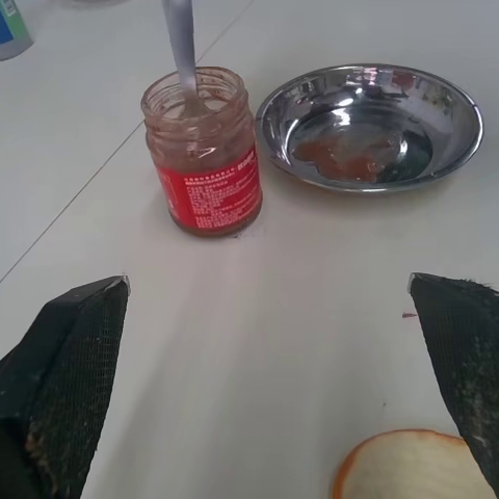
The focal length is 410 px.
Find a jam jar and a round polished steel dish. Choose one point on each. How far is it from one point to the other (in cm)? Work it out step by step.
Jam jar: pixel (200, 135), depth ≈ 19.4 cm
Round polished steel dish: pixel (364, 127), depth ≈ 29.4 cm
Gap across the image ≈ 11.5 cm
Depth gap = 29.4 - 19.4 = 10.0 cm
Straight-line distance = √(gap across the image² + depth gap²) = √(11.5² + 10.0²) = 15.2 cm
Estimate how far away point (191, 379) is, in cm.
19.1
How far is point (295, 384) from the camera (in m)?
0.183
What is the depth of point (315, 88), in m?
0.305
